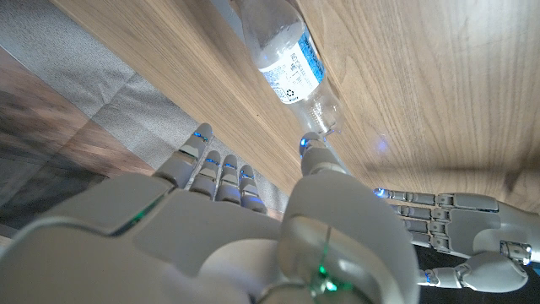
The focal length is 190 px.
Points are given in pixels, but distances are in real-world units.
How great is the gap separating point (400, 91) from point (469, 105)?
0.08 metres

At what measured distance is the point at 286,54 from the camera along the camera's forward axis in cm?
18.7

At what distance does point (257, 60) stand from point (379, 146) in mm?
268

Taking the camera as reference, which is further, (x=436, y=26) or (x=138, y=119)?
(x=138, y=119)

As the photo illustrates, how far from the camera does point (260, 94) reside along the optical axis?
0.33 meters

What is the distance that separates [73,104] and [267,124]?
0.35 m

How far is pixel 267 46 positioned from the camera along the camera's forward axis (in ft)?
0.62

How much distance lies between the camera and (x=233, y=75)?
0.31 metres

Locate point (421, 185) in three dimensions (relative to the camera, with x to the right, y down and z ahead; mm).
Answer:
(329, 56, 397)

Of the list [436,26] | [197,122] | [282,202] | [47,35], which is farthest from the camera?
[282,202]

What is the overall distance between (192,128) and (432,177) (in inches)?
21.22

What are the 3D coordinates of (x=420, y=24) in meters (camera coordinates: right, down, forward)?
(0.151, -0.120, 0.183)

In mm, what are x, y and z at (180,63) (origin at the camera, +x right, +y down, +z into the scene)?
(-151, -150, 327)

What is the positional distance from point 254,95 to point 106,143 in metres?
0.30

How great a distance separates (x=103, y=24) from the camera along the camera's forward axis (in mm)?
308

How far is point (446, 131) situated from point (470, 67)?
0.10 metres

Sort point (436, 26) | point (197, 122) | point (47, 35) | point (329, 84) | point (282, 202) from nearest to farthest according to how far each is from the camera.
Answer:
point (436, 26)
point (329, 84)
point (47, 35)
point (197, 122)
point (282, 202)

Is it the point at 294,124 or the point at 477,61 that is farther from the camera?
the point at 294,124

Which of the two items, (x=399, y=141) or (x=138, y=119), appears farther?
(x=138, y=119)

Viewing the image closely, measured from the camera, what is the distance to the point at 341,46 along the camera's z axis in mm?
222

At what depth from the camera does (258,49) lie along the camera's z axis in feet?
0.64

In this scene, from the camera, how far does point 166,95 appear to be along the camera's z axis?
0.42 meters

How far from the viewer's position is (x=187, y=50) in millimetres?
298
